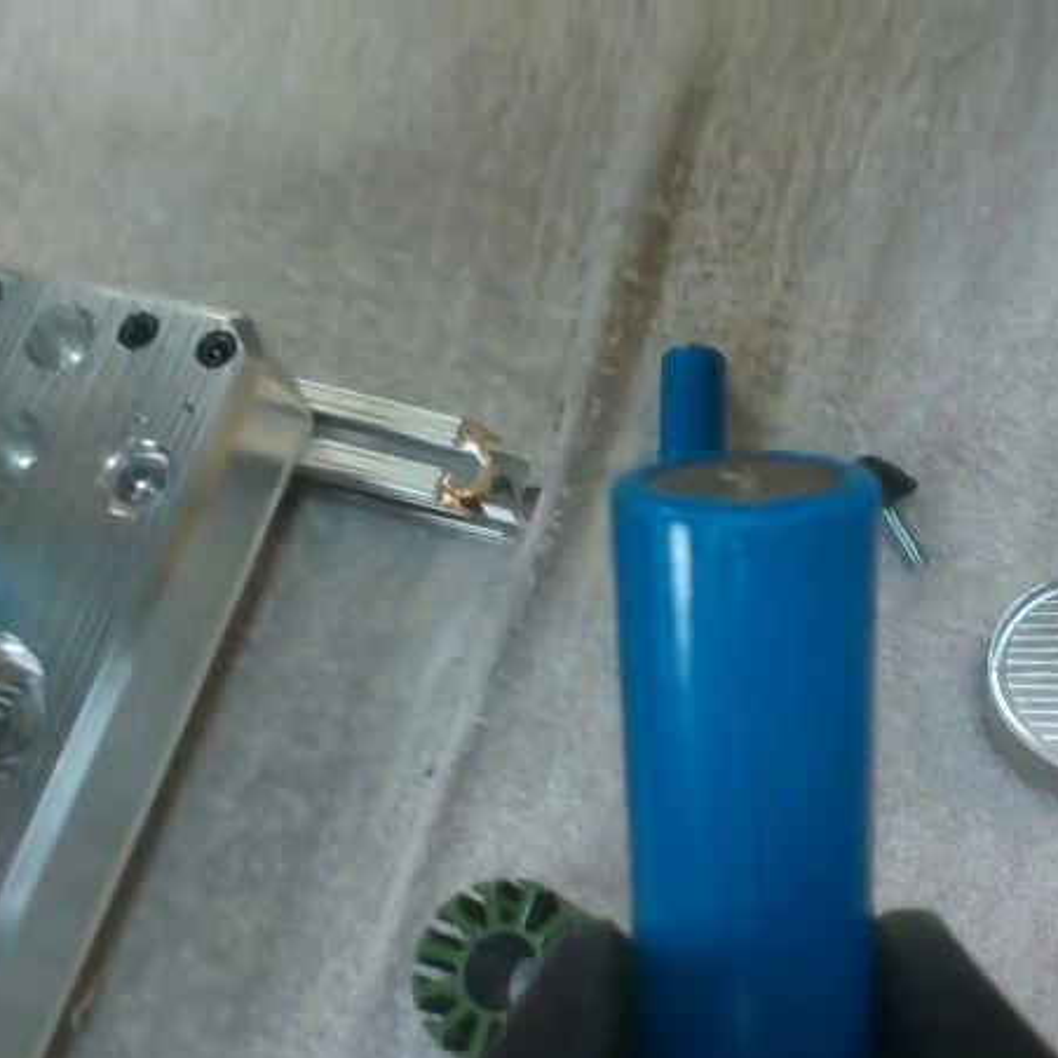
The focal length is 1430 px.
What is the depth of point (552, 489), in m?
0.393
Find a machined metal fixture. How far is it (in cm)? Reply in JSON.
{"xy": [106, 439], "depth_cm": 34.9}
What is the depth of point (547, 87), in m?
0.441
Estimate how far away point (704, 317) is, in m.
0.407
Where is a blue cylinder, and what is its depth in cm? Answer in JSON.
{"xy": [747, 550], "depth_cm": 7.6}
